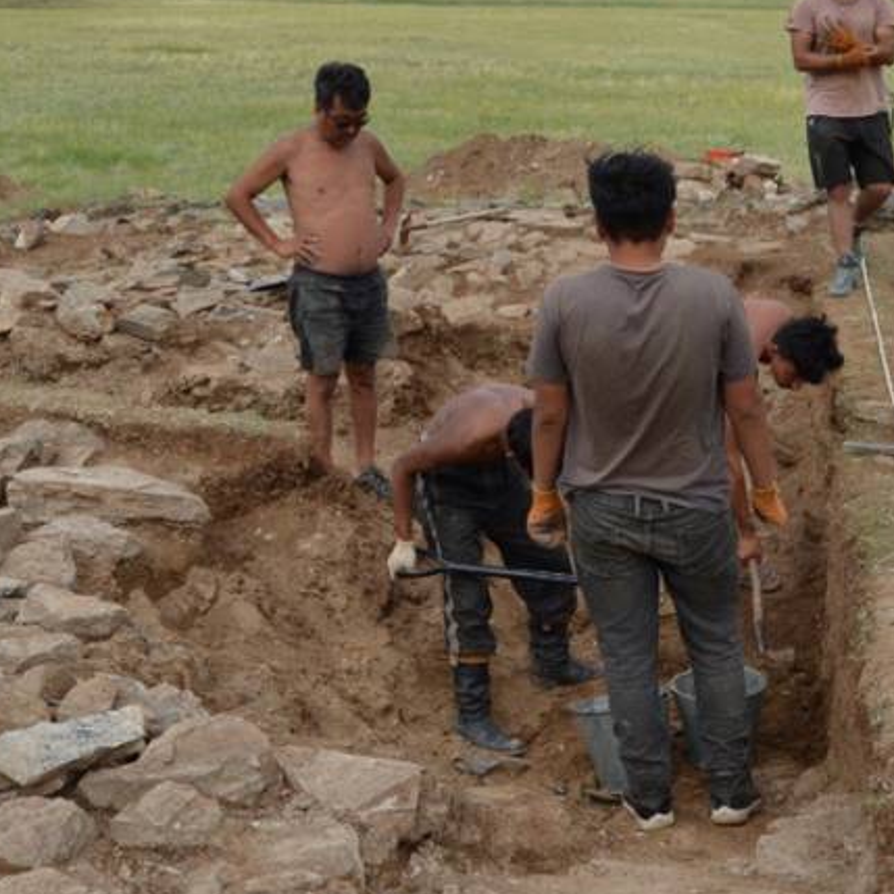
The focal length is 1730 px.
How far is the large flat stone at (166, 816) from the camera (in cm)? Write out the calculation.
Edges: (108, 821), (221, 830)
True span ≈ 31.1 cm
Span in pixels = √((221 − 108)² + (830 − 821)²) = 113 px
Distance = focal length × true span / span in pixels = 1730 × 31.1 / 113 = 476.1 cm
